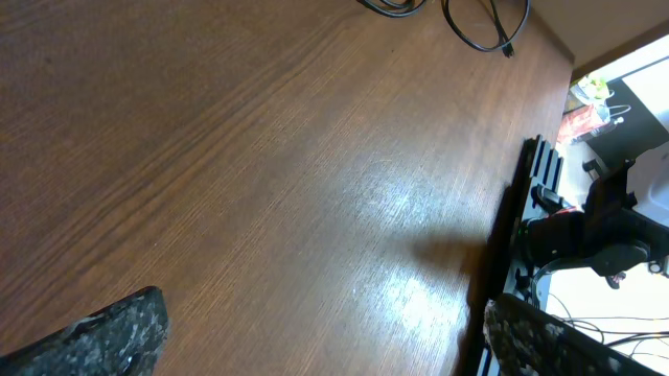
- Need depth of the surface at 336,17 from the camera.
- 42.1 centimetres.
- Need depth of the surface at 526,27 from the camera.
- 66.5 centimetres.
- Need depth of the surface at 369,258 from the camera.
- 33.7 centimetres.
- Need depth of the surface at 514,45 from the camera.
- 61.8 centimetres.
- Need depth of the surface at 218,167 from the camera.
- 29.5 centimetres.
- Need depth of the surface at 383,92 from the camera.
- 41.8 centimetres.
